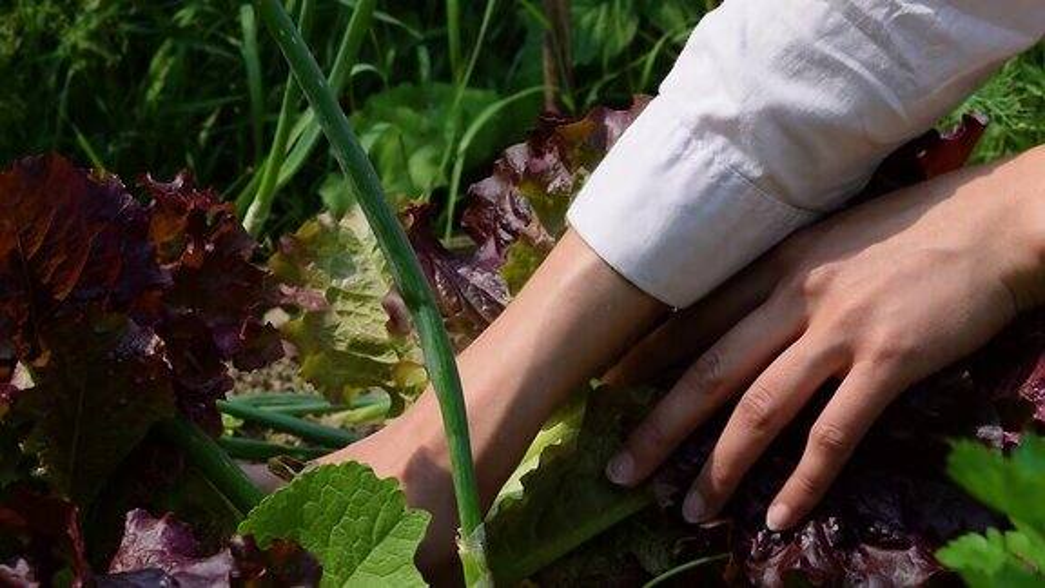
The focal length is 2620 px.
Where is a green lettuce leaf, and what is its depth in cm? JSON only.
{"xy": [345, 313], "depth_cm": 141.8}
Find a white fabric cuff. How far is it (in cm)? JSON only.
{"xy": [677, 211], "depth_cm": 122.7}
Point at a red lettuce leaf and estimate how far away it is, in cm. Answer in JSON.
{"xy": [512, 218], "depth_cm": 137.8}
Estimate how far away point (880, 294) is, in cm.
118.9
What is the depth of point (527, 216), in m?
1.373
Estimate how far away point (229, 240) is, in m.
1.299
